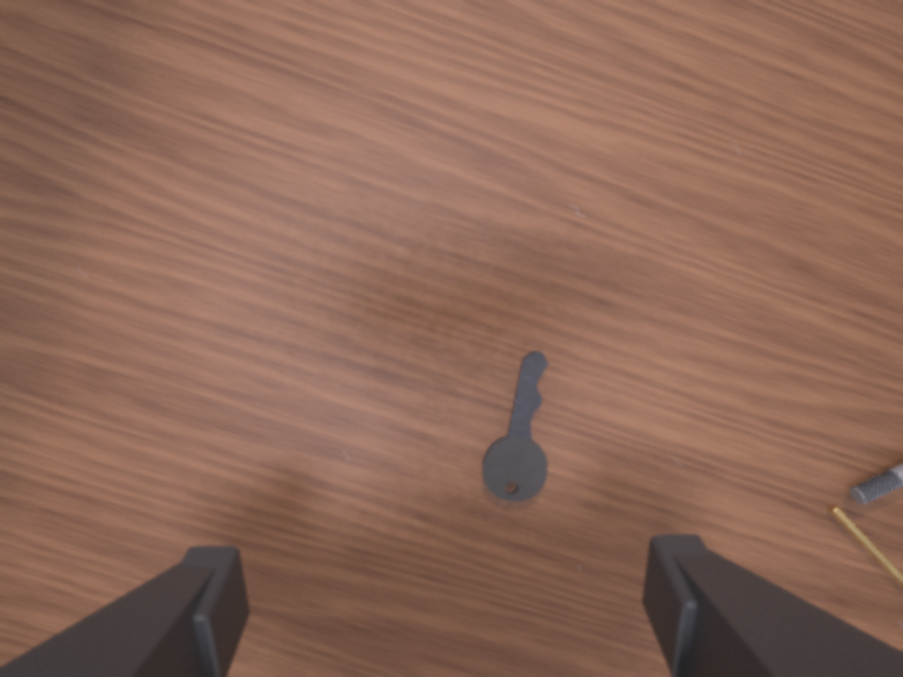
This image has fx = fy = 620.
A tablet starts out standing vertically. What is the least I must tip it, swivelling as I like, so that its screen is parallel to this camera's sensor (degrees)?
85
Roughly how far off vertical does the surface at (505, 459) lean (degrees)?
90
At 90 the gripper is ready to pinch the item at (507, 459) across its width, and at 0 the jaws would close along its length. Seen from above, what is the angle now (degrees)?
87
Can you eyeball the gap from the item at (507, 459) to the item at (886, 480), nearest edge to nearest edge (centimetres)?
9.7
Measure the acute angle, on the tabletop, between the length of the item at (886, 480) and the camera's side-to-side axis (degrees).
24
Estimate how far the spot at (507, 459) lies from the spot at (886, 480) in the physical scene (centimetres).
11.8
